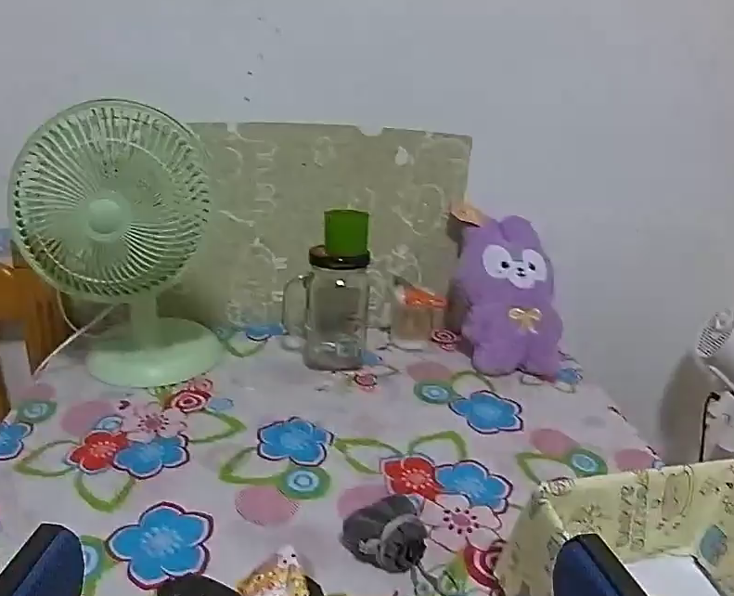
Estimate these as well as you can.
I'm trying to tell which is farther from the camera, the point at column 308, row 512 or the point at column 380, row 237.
The point at column 380, row 237.
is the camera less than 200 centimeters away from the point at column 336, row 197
Yes.
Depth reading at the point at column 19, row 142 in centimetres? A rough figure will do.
About 67 centimeters.
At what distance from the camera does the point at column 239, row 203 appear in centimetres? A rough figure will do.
About 75 centimeters.
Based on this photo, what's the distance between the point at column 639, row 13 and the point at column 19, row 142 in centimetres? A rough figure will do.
About 91 centimeters.
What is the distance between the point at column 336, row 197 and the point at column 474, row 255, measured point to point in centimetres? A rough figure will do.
About 20 centimeters.
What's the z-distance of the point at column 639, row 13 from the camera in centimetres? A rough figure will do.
About 72 centimeters.
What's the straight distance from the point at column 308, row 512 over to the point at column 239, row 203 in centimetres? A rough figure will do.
About 45 centimeters.
